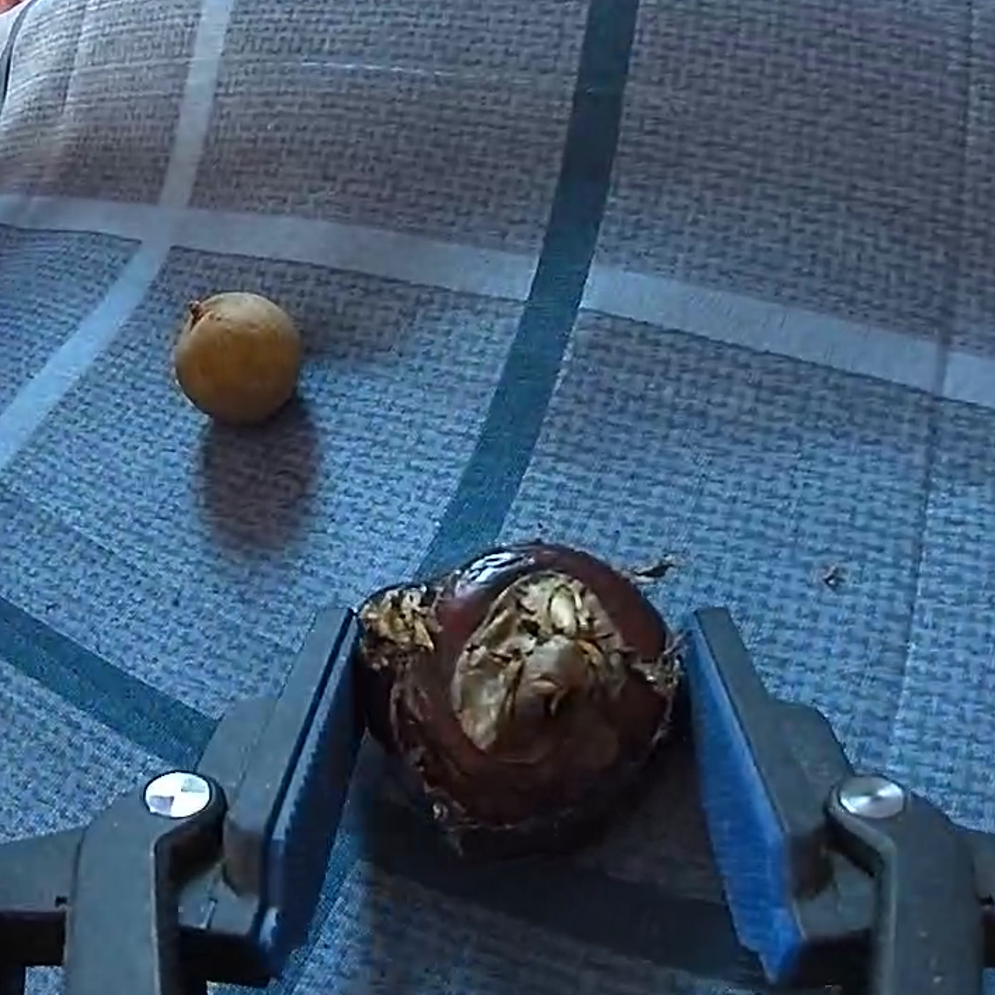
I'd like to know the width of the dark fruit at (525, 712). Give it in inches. ~1.6 in
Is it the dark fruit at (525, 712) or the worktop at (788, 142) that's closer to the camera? The dark fruit
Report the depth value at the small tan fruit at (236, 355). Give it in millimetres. ~156 mm
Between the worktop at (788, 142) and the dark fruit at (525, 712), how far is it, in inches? ~4.8 in
